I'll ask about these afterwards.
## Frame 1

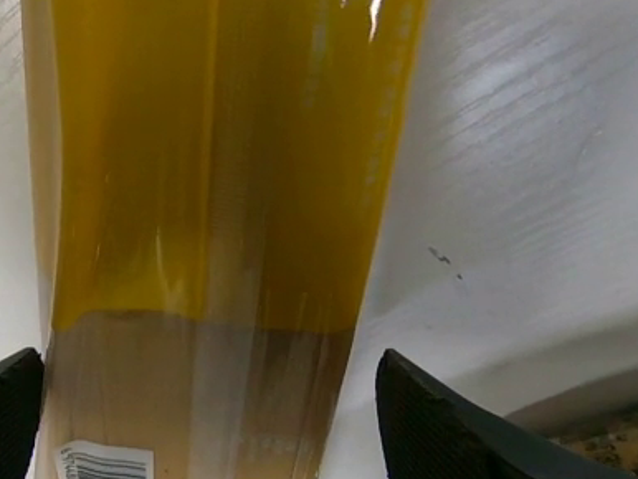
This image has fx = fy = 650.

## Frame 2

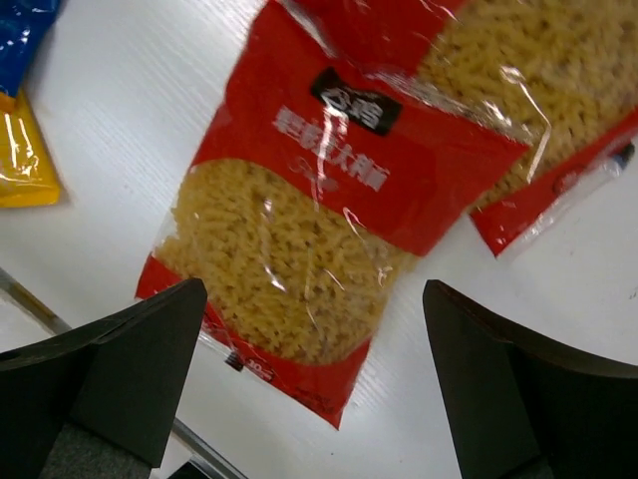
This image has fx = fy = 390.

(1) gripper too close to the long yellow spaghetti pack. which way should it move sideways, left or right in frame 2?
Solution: Right
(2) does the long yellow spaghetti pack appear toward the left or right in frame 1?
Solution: Left
